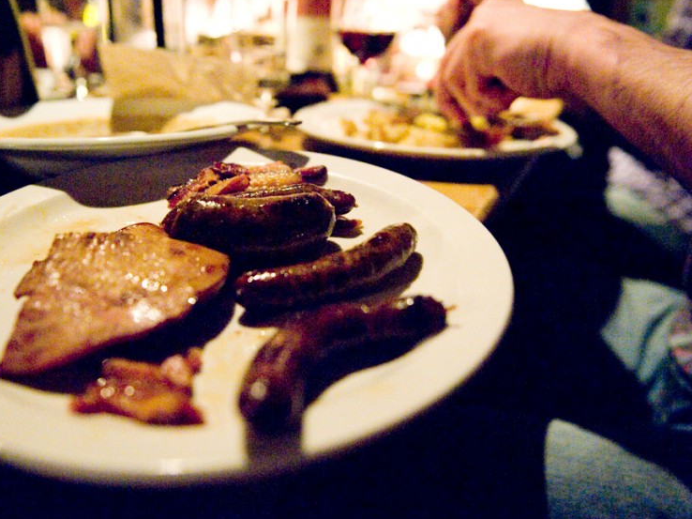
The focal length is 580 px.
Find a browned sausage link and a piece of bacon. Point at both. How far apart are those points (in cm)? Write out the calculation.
Browned sausage link: pixel (321, 341), depth ≈ 23.4 cm
Piece of bacon: pixel (145, 390), depth ≈ 22.0 cm
Gap across the image ≈ 6.9 cm
Depth gap = 23.4 - 22.0 = 1.4 cm
Total distance = √(gap across the image² + depth gap²) = √(6.9² + 1.4²) = 7.0 cm
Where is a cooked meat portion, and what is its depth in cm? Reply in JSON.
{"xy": [105, 295], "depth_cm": 26.5}
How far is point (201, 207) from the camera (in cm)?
30.7
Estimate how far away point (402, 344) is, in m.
0.25
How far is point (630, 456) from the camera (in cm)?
39.5
